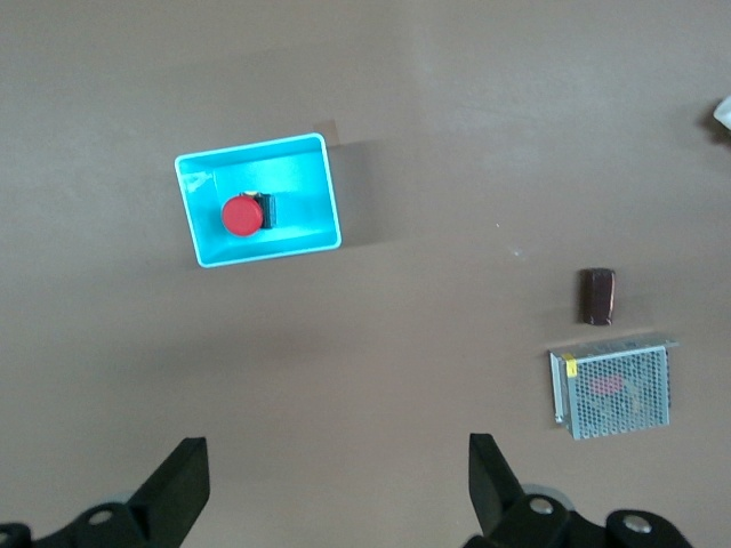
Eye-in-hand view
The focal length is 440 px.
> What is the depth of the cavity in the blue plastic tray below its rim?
about 68 millimetres
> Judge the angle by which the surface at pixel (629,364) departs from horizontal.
about 3°
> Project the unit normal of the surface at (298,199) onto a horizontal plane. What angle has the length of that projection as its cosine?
about 88°
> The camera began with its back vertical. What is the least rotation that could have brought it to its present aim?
about 78°
